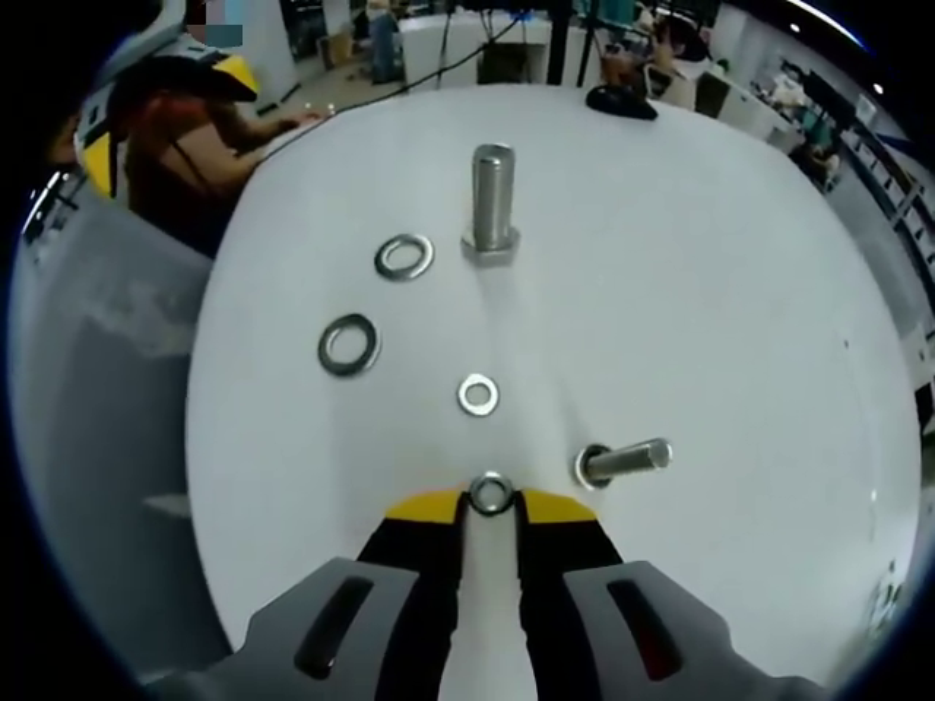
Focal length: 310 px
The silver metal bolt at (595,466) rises 6.1 centimetres from the tabletop.
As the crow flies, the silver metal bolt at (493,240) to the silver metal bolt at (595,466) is 12.1 centimetres.
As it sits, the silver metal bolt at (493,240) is 6.7 centimetres tall.
